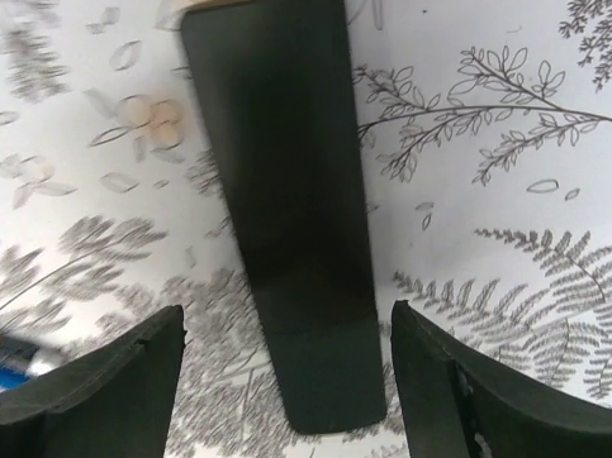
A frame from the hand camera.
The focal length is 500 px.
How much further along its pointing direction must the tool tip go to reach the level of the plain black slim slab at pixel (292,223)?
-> 0.6 in
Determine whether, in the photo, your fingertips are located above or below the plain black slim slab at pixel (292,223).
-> below
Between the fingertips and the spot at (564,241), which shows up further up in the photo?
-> the spot at (564,241)
